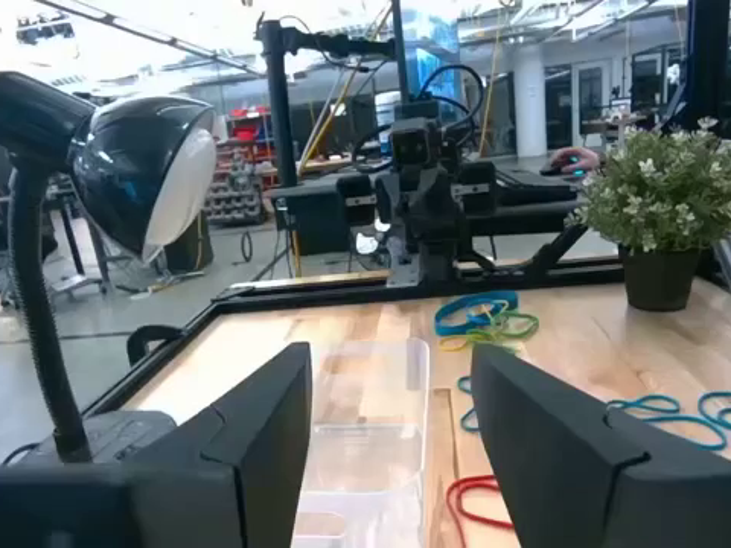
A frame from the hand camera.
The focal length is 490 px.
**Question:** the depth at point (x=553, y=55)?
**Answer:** 320.1 cm

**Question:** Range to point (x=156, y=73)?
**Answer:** 387.5 cm

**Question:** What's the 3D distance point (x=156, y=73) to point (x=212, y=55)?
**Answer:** 49.0 cm

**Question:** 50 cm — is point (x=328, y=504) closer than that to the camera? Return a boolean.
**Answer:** True

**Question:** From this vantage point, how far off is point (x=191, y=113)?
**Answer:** 33.6 cm

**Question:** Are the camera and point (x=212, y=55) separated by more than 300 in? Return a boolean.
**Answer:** False

